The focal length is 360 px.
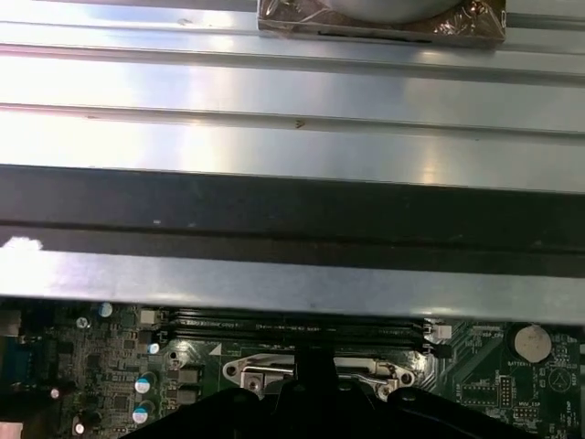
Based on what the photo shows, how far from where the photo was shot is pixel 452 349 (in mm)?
196

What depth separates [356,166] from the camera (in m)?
0.23

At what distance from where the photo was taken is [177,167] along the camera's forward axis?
23.3 cm

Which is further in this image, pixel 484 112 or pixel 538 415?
pixel 484 112

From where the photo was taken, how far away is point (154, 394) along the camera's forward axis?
19.2 cm

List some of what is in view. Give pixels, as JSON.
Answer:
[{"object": "case wall", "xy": [274, 274]}]

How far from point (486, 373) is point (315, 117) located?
0.589 ft

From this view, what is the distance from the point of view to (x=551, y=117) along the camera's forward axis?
0.764 ft

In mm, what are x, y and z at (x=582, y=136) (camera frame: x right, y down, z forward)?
(193, -57, 236)

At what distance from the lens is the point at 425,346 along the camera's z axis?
0.18 meters

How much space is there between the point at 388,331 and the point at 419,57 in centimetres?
17.5

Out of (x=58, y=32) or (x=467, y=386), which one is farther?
(x=58, y=32)

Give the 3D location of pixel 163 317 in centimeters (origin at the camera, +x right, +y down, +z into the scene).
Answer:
(-6.4, 4.7, 18.2)

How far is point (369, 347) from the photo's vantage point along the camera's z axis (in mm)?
194

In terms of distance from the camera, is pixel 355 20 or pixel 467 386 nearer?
pixel 467 386

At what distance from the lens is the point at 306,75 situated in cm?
23.5

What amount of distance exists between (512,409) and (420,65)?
0.21 metres

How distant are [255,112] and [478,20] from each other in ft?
0.50
